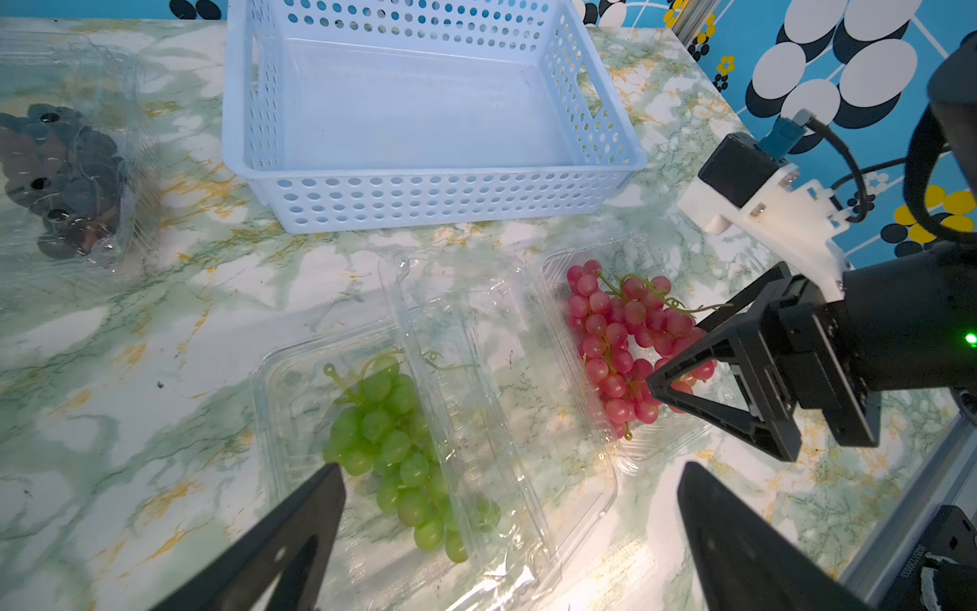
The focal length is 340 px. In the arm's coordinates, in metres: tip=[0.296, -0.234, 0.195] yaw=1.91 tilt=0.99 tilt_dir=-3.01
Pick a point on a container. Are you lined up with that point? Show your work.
Container: pixel (626, 255)
Spot straight below the gripper: (438, 481)
Gap right in the picture: about 0.196 m
Gap up in the picture: about 0.211 m
Picture right, in the arm's axes = (cos(yaw), sin(yaw)) = (cos(1.91), sin(1.91)) = (-0.333, 0.943)
Picture up, in the arm's axes = (-sin(yaw), cos(yaw)) = (-0.943, -0.333)
Move = gap right * picture right + gap up * picture up = 0.196 * (-0.333, 0.943) + 0.211 * (-0.943, -0.333) = (-0.264, 0.115) m
Goal = tip + move = (0.296, -0.234) + (-0.264, 0.115) = (0.032, -0.119) m
Length of the move = sqrt((-0.264)^2 + 0.115^2) = 0.288 m
Lined up (within 0.02 m)? 0.288 >= 0.02, so no
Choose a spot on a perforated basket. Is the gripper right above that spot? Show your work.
Perforated basket: pixel (405, 113)
Spot straight below the gripper: (438, 481)
Gap right in the picture: about -0.062 m
Gap up in the picture: about 0.337 m
Picture right, in the arm's axes = (cos(yaw), sin(yaw)) = (cos(1.91), sin(1.91)) = (-0.333, 0.943)
Picture up, in the arm's axes = (-sin(yaw), cos(yaw)) = (-0.943, -0.333)
Move = gap right * picture right + gap up * picture up = -0.062 * (-0.333, 0.943) + 0.337 * (-0.943, -0.333) = (-0.297, -0.171) m
Goal = tip + move = (0.296, -0.234) + (-0.297, -0.171) = (-0.001, -0.405) m
Length of the move = sqrt((-0.297)^2 + (-0.171)^2) = 0.343 m
Lined up (within 0.02 m)? 0.343 >= 0.02, so no
